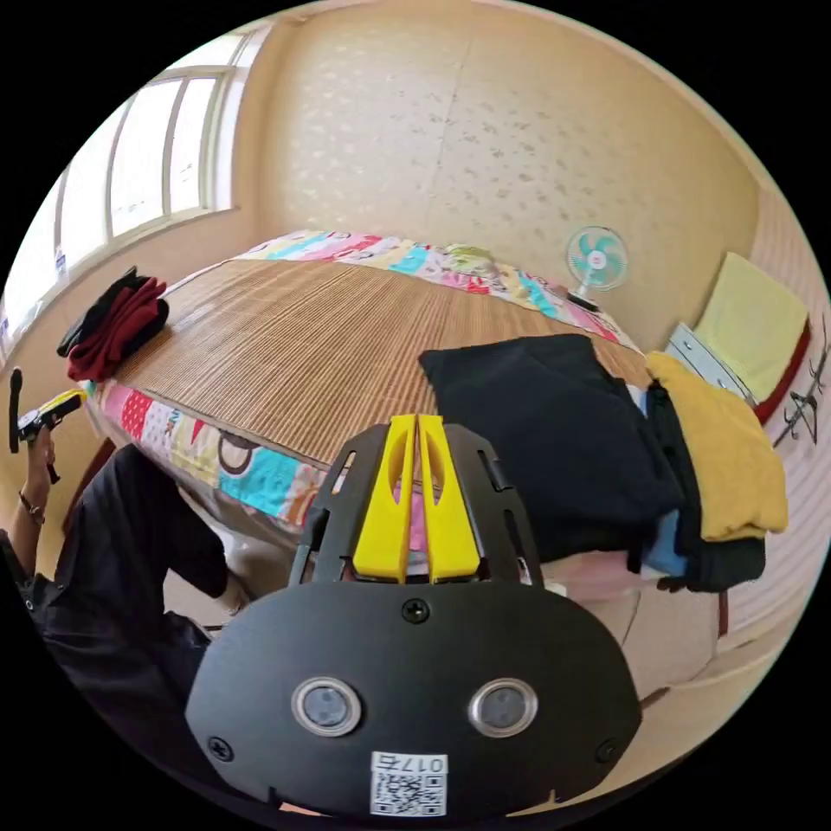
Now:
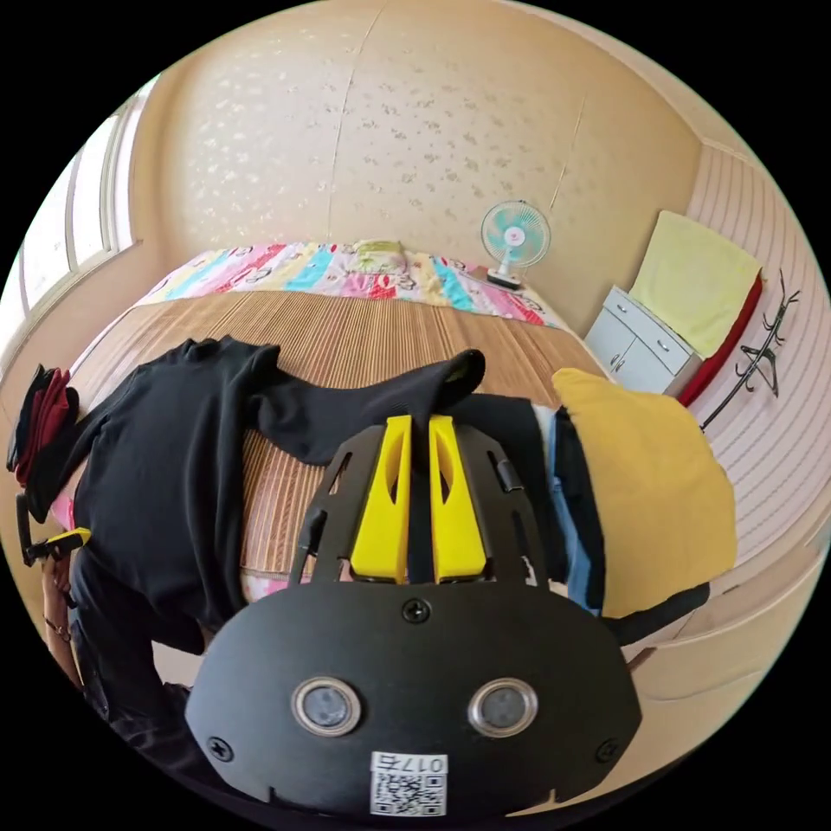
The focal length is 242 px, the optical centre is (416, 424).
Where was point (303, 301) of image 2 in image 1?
[408, 282]
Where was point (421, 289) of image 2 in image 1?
[512, 294]
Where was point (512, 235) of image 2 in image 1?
[595, 258]
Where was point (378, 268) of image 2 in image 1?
[471, 270]
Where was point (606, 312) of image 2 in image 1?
[672, 347]
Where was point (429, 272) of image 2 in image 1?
[516, 282]
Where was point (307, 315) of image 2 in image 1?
[413, 294]
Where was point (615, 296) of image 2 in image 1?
[682, 333]
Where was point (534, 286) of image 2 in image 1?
[609, 311]
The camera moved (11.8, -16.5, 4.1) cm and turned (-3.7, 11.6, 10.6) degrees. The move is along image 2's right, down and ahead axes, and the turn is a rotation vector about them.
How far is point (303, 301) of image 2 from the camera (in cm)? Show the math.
Match in image 1: (408, 282)
Lens distortion: too large to triangulate
Estimated depth ≈ 89.0 cm
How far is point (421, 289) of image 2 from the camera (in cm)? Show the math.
Match in image 1: (512, 294)
Lens distortion: too large to triangulate
Estimated depth ≈ 119.5 cm
